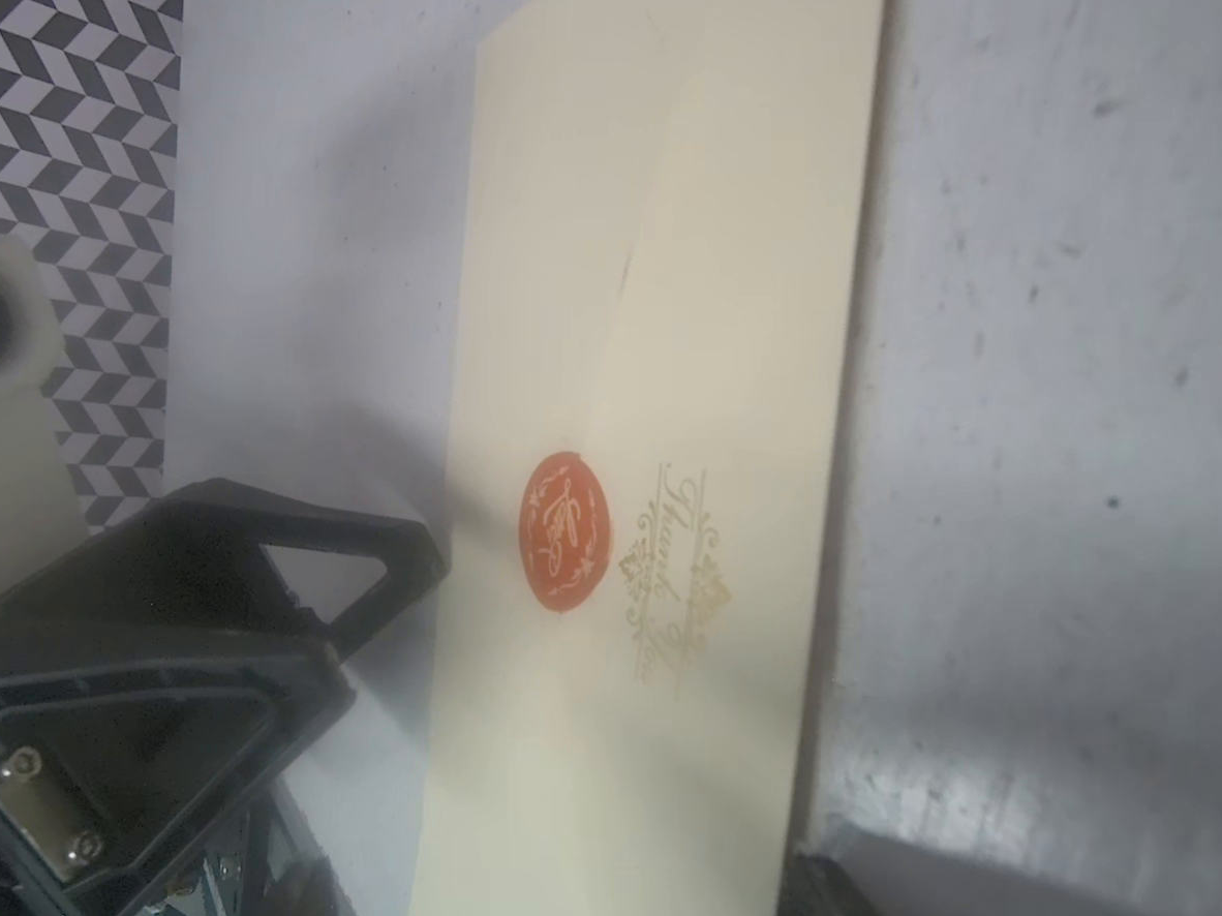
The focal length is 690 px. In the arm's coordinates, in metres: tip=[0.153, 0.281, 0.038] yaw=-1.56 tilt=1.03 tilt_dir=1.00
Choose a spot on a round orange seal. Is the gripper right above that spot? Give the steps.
Round orange seal: at (564, 531)
Where the gripper would land: (674, 828)
Error right in the image ≈ -0.027 m
Error up in the image ≈ 0.044 m
Image right, in the arm's axes = (cos(yaw), sin(yaw)) = (cos(-1.56), sin(-1.56)) = (0.011, -1.000)
Image up, in the arm's axes = (-sin(yaw), cos(yaw)) = (1.000, 0.011)
Move = error right × image right + error up × image up = -0.027 × (0.011, -1.000) + 0.044 × (1.000, 0.011) = (0.044, 0.027) m
New position = tip + move = (0.153, 0.281) + (0.044, 0.027) = (0.197, 0.308) m
Length of the move = √(0.044² + 0.027²) = 0.052 m
Lined up (within 0.02 m)? 0.052 ≥ 0.02, so no
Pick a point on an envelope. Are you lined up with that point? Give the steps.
Envelope: at (663, 273)
Where the gripper would land: (674, 828)
Error right in the image ≈ -0.002 m
Error up in the image ≈ 0.085 m
Image right, in the arm's axes = (cos(yaw), sin(yaw)) = (cos(-1.56), sin(-1.56)) = (0.011, -1.000)
Image up, in the arm's axes = (-sin(yaw), cos(yaw)) = (1.000, 0.011)
Move = error right × image right + error up × image up = -0.002 × (0.011, -1.000) + 0.085 × (1.000, 0.011) = (0.085, 0.003) m
New position = tip + move = (0.153, 0.281) + (0.085, 0.003) = (0.238, 0.284) m
Length of the move = √(0.085² + 0.003²) = 0.085 m
Lined up (within 0.02 m)? 0.085 ≥ 0.02, so no
